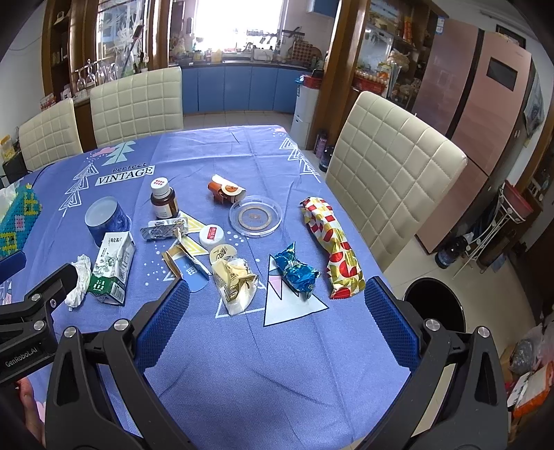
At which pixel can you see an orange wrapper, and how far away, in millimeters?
[225, 190], 351 millimeters

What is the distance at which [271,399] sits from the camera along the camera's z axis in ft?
0.595

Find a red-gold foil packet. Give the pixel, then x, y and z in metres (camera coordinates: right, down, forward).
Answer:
[332,244], at (0.082, 0.032, 0.301)

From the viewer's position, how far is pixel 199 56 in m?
2.328

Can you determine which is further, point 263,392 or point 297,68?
point 297,68

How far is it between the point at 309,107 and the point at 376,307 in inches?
86.56

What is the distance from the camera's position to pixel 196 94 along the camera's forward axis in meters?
2.462

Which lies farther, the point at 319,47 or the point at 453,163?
the point at 319,47

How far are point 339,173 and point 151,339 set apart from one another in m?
0.702

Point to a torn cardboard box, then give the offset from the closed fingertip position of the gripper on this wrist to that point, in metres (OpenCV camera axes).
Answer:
[185, 261], offset (-0.134, 0.022, 0.163)

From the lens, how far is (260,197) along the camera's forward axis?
16.03 inches

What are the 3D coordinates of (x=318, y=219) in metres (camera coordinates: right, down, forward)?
(0.066, -0.005, 0.335)

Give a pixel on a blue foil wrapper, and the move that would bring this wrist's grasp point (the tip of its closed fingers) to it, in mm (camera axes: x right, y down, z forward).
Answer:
(296, 272), offset (26, 29, 148)

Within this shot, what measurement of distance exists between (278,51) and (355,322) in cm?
372.2

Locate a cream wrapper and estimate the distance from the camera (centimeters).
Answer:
[234,280], 25.1 centimeters

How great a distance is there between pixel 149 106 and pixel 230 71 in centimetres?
238.8

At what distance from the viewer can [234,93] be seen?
2616mm

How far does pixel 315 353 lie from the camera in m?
0.227

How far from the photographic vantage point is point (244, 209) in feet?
1.242

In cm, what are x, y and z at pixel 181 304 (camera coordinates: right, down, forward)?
(-5.0, 4.3, 9.8)

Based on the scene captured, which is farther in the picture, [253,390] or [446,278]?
[446,278]

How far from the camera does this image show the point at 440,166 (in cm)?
34.3

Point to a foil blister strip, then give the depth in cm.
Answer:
(163, 230), 29.5 cm
